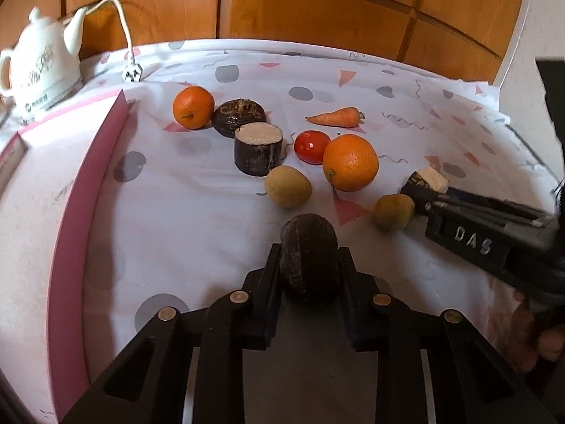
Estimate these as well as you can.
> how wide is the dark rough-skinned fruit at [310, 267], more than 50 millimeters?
nope
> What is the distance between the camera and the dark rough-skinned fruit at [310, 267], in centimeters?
9.8 centimeters
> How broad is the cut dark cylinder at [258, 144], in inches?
1.3 inches
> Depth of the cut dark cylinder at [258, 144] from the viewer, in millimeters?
153 millimeters
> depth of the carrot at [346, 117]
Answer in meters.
0.236 meters
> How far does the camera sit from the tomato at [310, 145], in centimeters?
17.8 centimeters
